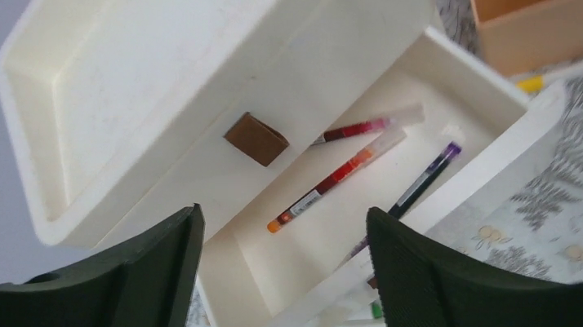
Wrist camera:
Q: Would a 200 mm advance of the TCP along its approach vector fall short of the organizer near column 552, row 11?
(a) Yes
(b) No
A: b
Q: Would you need to slide right to line up with the organizer near column 552, row 11?
(a) No
(b) Yes
A: b
